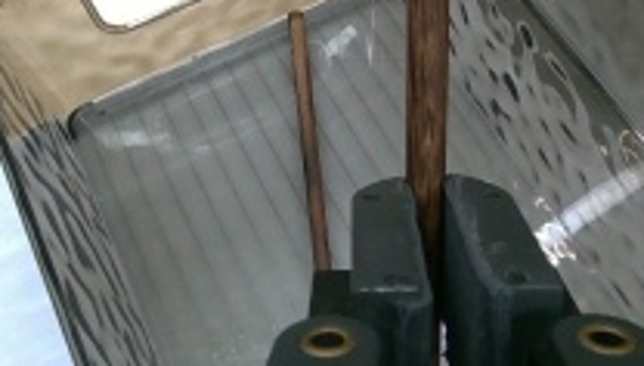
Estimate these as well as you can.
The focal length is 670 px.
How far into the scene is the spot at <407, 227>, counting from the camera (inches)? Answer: Approximately 3.4 inches
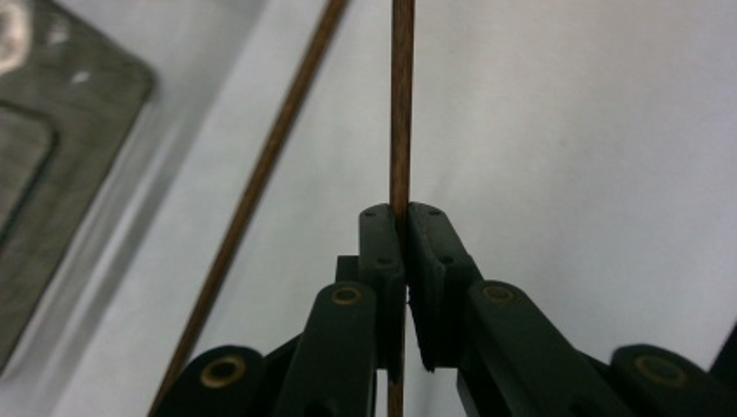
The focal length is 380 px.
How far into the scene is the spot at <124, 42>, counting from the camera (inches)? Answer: Approximately 6.2 inches
